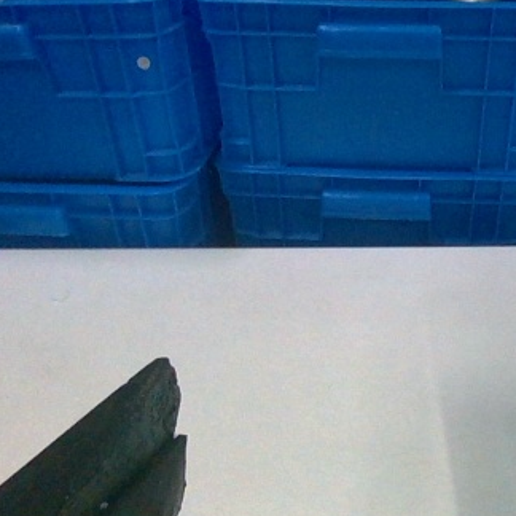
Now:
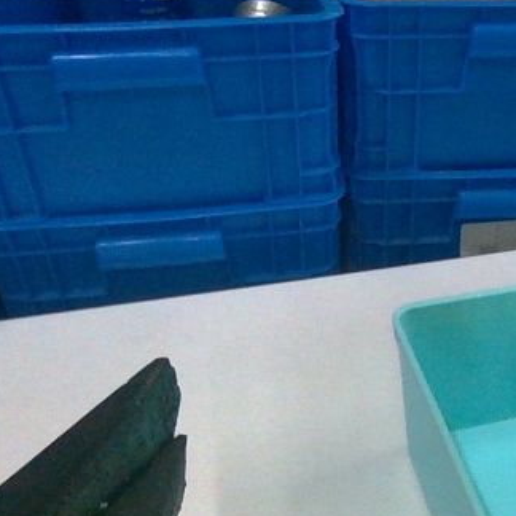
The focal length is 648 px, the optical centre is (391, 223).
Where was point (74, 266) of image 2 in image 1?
[299, 212]
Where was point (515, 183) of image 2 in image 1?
out of view
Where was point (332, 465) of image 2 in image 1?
out of view
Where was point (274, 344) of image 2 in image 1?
[480, 297]
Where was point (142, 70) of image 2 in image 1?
[391, 42]
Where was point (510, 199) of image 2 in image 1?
out of view
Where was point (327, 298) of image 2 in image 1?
out of view
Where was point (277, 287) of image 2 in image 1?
[478, 250]
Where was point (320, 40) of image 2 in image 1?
out of view
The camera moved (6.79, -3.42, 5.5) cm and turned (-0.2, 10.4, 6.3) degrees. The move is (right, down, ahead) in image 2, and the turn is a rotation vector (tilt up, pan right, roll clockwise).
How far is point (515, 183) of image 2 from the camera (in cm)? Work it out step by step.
Same point in image 1: out of view, so can't triangulate
Depth by eye ≈ 62.6 cm
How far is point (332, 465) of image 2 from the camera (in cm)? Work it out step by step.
Same point in image 1: out of view, so can't triangulate
Depth by eye ≈ 38.3 cm
